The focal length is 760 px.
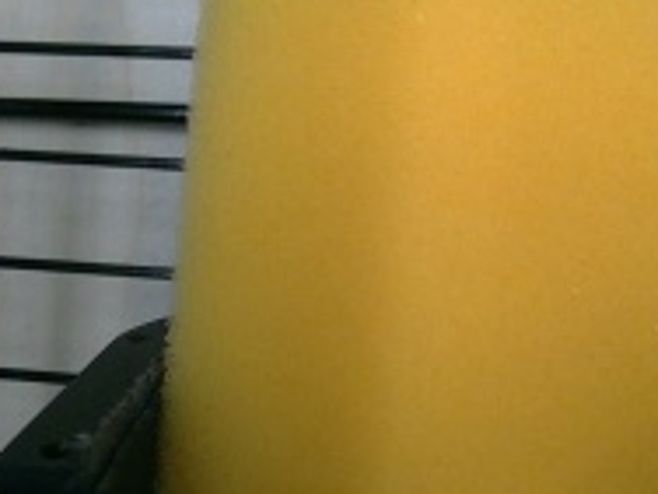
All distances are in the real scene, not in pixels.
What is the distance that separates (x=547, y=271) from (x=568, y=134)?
0.042 feet

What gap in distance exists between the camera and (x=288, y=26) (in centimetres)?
7.3

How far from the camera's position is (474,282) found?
7.0cm

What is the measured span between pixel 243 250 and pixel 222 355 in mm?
10

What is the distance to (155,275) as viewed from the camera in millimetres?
155

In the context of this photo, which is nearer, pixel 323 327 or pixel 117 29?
pixel 323 327

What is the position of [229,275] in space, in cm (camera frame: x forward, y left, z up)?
(7.3, 0.9, -0.3)

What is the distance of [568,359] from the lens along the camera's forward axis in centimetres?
6.9

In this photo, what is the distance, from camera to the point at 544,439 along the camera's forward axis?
6.8 cm

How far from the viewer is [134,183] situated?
0.16 m

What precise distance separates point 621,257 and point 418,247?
0.02 m

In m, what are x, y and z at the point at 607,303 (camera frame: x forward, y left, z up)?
(0.069, -0.026, -0.005)

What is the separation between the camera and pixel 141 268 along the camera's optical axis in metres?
0.15

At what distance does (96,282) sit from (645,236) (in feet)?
0.38

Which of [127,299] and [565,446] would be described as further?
[127,299]

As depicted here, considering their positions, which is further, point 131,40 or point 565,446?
point 131,40

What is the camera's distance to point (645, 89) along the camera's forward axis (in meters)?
0.07

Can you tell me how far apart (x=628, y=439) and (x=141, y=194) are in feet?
0.38

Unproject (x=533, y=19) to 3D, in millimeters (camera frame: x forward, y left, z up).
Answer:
(71, -19, 21)

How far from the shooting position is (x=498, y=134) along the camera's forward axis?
70 millimetres
